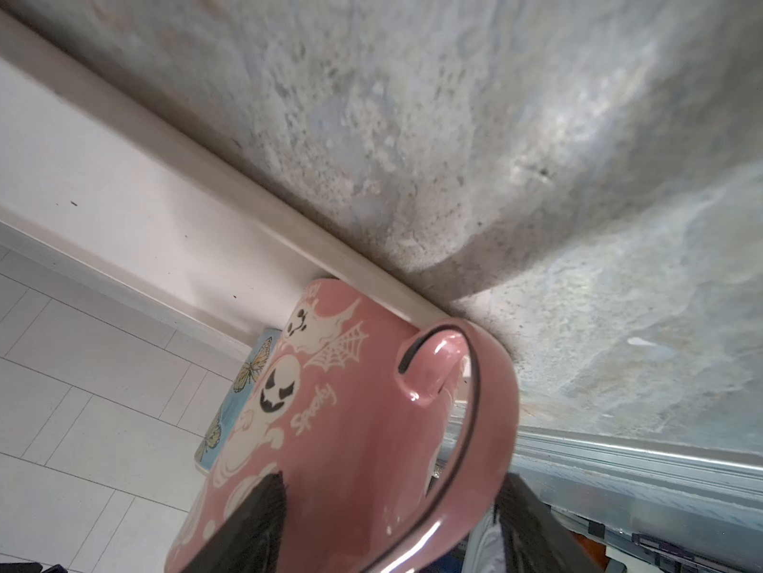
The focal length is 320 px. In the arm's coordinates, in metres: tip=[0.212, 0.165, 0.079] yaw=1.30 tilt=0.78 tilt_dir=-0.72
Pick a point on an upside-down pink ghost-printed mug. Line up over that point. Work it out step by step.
Upside-down pink ghost-printed mug: pixel (344, 446)
Spot straight below the gripper: (431, 363)
Offset right in the image ≈ -0.017 m
Offset up in the image ≈ -0.006 m
Image right, in the arm's axes = (cos(yaw), sin(yaw)) = (cos(1.30), sin(1.30)) = (0.267, 0.964)
Image up, in the arm's axes = (-sin(yaw), cos(yaw)) = (-0.964, 0.267)
Move = offset right × image right + offset up × image up = -0.017 × (0.267, 0.964) + (-0.006) × (-0.964, 0.267) = (0.001, -0.018) m
Goal = tip + move = (0.212, 0.165) + (0.001, -0.018) = (0.213, 0.147) m
Length of the move = √(0.001² + (-0.018)²) = 0.018 m
Lined up before moving (within 0.02 m)? 0.018 < 0.02, so yes
